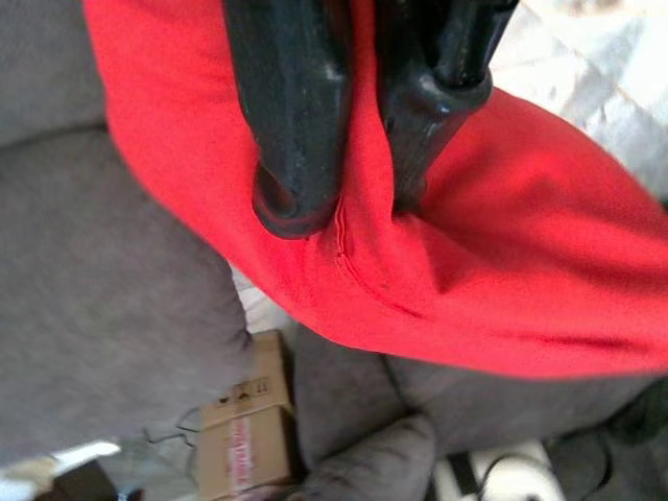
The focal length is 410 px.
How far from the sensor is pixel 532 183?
0.09 m

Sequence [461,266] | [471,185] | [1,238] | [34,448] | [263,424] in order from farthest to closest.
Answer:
[263,424] > [34,448] > [1,238] > [471,185] > [461,266]

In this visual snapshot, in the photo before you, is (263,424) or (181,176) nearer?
(181,176)

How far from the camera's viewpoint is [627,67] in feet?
2.93

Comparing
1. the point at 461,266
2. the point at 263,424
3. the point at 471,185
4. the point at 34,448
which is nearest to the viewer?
the point at 461,266

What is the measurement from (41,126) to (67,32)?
2.95 inches

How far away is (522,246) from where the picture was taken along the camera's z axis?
0.08 meters

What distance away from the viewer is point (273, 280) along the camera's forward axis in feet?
0.35

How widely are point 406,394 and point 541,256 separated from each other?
87.1 centimetres

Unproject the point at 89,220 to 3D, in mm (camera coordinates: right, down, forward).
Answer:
(-180, -22, 297)

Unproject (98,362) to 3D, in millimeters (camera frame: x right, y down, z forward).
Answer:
(-188, 88, 323)

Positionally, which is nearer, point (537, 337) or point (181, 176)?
point (537, 337)

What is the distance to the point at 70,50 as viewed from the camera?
302 millimetres

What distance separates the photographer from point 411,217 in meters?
0.07

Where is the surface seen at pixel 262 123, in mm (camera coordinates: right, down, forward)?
(-11, -19, 60)

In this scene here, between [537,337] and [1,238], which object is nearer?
[537,337]

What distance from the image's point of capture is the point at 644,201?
0.327 feet

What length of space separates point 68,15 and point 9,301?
209 mm

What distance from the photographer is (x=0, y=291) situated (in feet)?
0.95

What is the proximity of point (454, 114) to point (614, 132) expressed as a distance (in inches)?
46.96

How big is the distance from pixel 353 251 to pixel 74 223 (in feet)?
0.97

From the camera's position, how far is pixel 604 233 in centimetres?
8.8

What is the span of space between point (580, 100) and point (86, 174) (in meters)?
1.01
